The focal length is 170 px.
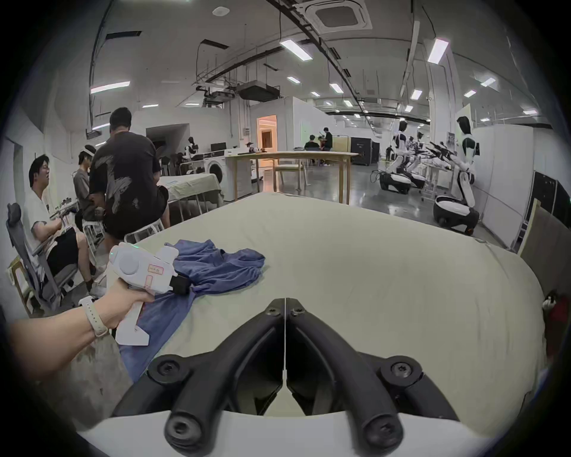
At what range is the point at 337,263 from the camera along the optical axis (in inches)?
19.51

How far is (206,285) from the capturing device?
0.392 meters

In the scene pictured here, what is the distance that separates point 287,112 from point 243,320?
7.501m

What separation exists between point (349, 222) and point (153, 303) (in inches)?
31.96

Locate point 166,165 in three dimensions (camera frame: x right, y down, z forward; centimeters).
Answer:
(-470.3, -249.6, 527.9)

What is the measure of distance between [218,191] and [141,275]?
73.26 inches

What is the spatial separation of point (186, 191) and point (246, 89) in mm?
5788

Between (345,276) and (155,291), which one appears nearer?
(155,291)

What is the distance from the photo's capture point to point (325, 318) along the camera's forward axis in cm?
32.5

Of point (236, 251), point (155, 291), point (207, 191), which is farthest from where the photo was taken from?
point (207, 191)

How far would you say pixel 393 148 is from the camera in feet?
9.548

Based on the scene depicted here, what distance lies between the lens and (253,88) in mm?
4768

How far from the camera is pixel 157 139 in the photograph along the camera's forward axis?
5260 millimetres

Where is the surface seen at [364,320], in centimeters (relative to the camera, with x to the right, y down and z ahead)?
(17.2, 20.0, 30.7)

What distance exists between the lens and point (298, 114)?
606.8 cm

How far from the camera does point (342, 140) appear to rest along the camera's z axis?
6642 mm

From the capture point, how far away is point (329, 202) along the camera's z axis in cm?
102.8

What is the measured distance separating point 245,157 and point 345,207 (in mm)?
1693

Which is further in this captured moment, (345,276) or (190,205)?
(190,205)

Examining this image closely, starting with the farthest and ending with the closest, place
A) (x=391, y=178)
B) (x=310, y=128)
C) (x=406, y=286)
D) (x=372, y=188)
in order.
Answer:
1. (x=310, y=128)
2. (x=372, y=188)
3. (x=391, y=178)
4. (x=406, y=286)

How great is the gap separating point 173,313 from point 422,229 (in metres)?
1.039

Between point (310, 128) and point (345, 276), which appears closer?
point (345, 276)

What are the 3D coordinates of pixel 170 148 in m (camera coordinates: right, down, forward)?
(-5.115, -3.570, 5.792)
